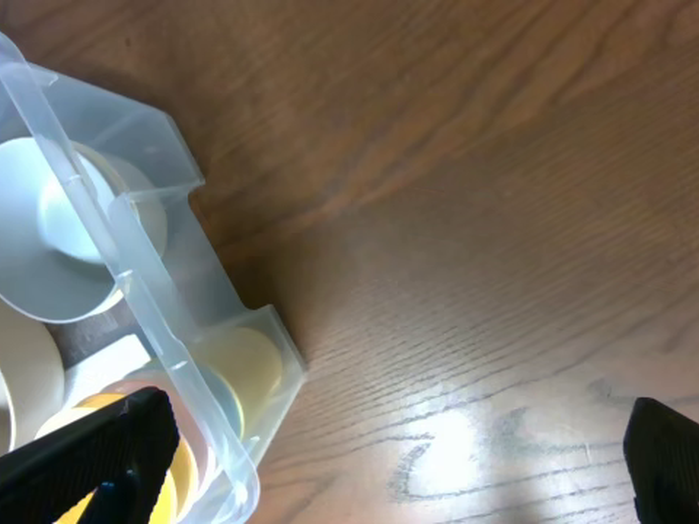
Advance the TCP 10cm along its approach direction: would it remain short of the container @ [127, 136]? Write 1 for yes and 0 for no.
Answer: 1
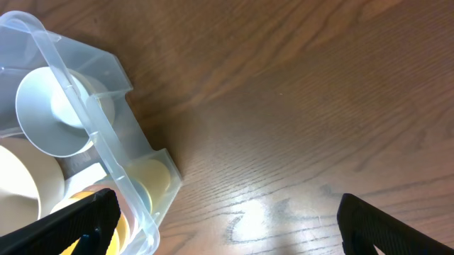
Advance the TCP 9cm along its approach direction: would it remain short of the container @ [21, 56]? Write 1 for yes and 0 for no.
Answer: 1
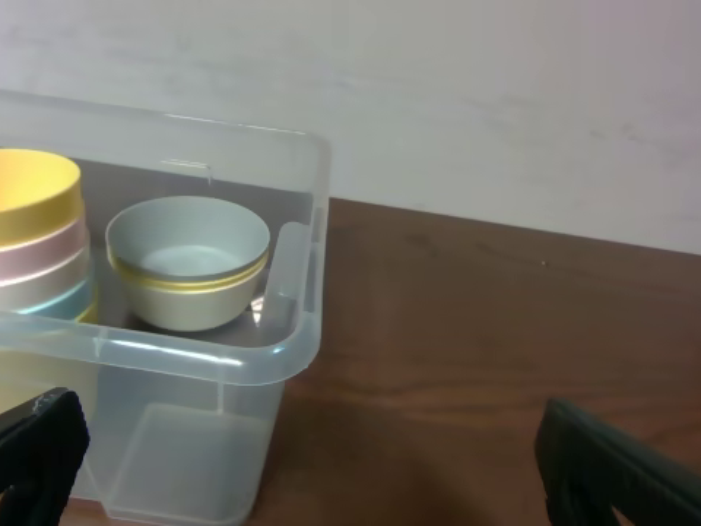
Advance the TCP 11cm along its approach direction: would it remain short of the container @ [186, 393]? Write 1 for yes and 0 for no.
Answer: 0
